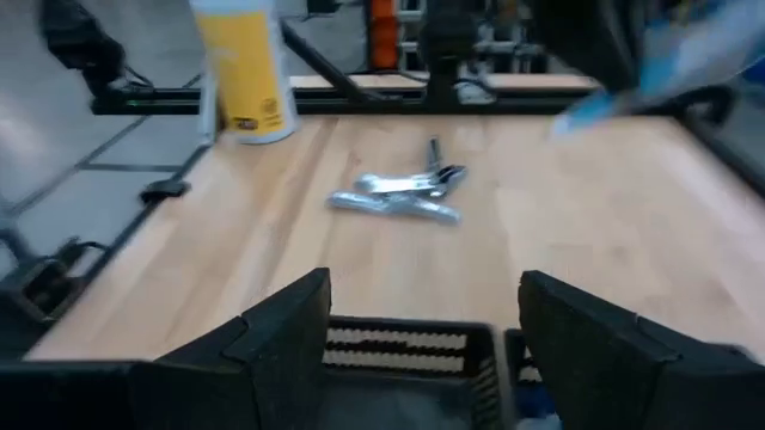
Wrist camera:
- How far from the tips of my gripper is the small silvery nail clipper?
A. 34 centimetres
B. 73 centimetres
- A
